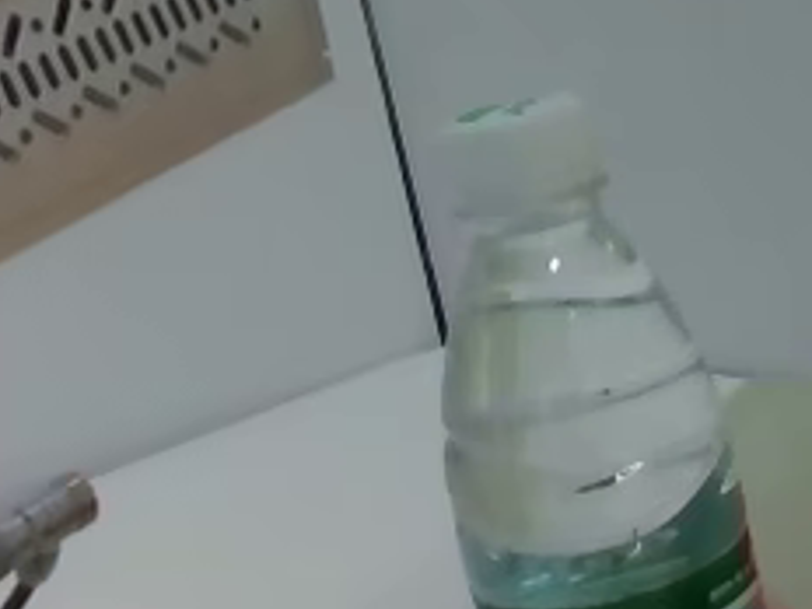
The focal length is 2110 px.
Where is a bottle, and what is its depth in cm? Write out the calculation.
Location: (600, 554)
Opposite edges: (453, 505), (731, 445)
Size in pixels = √((731 - 453)² + (505 - 445)²) = 284 px
True size ≈ 5.8 cm
Distance = focal length × true size / size in pixels = 2110 × 5.8 / 284 = 43.1 cm
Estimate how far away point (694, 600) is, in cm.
42.7
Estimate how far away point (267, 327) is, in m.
0.981
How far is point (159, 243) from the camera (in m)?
0.952
